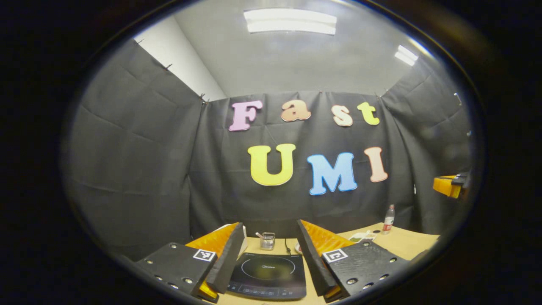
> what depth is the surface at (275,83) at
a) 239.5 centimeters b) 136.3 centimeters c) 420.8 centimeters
a)
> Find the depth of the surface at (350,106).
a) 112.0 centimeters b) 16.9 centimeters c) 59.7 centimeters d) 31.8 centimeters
a)
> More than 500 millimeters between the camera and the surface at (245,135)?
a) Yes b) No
a)
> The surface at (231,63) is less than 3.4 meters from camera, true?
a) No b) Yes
b)
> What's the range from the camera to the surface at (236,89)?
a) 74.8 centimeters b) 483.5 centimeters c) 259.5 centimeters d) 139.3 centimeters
c)
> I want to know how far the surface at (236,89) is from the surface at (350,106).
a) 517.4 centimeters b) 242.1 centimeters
b)
